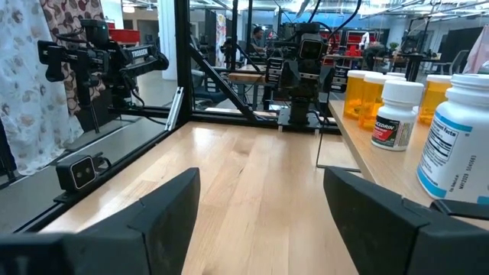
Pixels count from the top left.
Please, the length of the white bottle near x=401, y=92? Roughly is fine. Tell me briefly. Physically, the white bottle near x=401, y=92 is about 68 millimeters in length.
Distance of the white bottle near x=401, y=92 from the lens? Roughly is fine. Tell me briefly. From where the picture was taken, the white bottle near x=401, y=92 is about 235 millimeters away.
